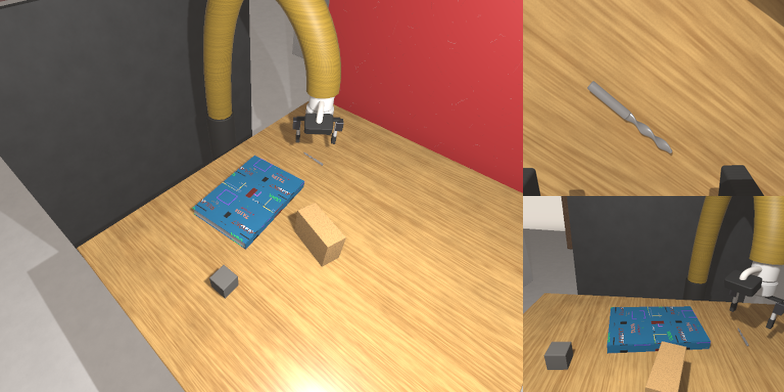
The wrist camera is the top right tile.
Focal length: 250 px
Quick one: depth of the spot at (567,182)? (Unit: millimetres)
181 millimetres
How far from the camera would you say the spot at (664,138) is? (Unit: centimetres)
17.1 centimetres
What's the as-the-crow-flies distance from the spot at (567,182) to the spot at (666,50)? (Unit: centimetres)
11.8 centimetres
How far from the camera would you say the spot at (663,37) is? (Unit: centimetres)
15.0 centimetres
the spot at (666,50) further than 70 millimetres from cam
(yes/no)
yes
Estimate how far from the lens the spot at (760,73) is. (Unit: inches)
6.2 inches
